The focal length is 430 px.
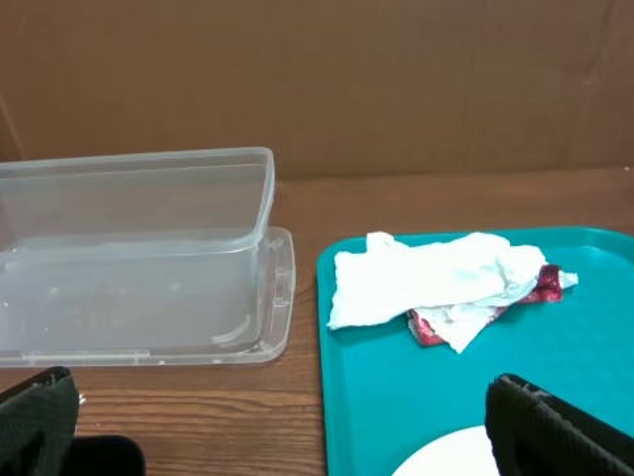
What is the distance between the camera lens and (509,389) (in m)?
0.09

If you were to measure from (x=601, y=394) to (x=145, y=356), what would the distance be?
315mm

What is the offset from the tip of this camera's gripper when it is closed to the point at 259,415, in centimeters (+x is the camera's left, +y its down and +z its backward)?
(3.0, 8.3, -18.5)

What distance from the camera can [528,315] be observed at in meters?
0.35

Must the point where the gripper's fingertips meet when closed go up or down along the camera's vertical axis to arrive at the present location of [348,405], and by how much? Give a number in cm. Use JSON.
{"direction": "down", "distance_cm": 7.6}

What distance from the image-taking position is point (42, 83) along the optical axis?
1.853ft

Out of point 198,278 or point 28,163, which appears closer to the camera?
point 198,278

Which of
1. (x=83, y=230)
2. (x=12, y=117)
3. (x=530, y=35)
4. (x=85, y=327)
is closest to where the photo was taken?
(x=85, y=327)

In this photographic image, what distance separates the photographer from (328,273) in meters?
0.40

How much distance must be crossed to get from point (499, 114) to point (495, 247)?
264 mm

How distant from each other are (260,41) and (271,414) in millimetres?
441

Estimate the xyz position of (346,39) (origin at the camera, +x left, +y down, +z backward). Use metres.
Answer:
(-0.035, -0.243, -0.528)

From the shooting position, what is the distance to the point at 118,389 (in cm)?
29.9

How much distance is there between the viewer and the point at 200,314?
308mm

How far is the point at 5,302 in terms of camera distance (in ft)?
0.97

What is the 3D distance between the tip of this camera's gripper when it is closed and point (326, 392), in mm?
194

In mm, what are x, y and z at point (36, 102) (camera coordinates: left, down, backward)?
(401, -194, -580)

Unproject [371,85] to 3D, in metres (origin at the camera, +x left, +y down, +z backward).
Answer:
(-0.069, -0.196, -0.558)

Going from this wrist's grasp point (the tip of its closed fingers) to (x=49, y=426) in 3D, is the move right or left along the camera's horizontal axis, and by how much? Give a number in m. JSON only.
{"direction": "left", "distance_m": 0.045}

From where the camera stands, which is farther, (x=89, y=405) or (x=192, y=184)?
(x=192, y=184)

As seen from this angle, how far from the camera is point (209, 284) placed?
11.48 inches

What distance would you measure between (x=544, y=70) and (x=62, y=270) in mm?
574

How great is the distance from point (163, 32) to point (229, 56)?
0.09m

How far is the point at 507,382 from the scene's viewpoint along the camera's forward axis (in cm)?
9.2

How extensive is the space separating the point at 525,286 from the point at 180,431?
0.27 meters

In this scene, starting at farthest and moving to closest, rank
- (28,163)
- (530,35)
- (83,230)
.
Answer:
(530,35), (83,230), (28,163)

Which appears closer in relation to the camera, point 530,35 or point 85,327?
point 85,327
